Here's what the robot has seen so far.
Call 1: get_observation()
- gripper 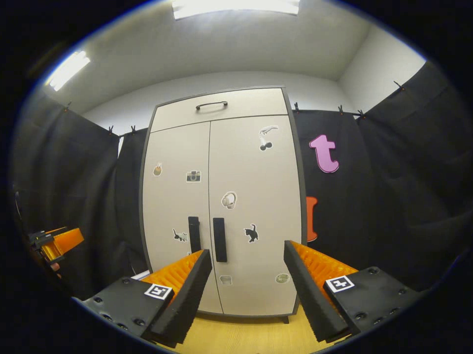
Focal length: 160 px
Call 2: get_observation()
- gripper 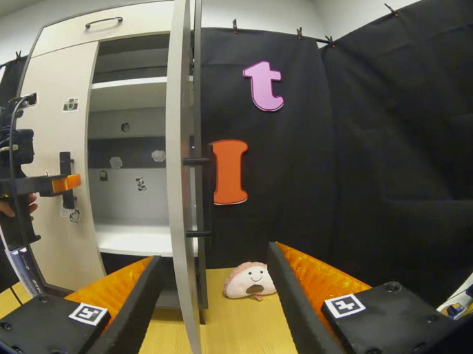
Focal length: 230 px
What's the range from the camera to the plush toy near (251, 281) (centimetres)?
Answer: 79.8 centimetres
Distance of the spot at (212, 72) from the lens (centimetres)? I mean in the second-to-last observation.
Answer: 191.3 centimetres
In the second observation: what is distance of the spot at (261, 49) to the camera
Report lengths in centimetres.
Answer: 97.4 centimetres
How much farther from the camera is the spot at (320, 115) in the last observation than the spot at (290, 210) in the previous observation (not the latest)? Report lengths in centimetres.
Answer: 61.6 centimetres
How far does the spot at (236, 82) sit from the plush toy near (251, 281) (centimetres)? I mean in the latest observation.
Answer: 99.6 centimetres
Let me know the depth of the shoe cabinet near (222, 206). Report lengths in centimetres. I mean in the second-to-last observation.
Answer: 44.3 centimetres
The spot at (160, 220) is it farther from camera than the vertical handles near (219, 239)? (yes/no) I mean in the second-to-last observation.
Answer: Yes
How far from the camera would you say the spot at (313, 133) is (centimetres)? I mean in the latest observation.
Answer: 103.3 centimetres
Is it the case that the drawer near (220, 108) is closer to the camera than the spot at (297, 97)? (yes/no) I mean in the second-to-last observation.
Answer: Yes
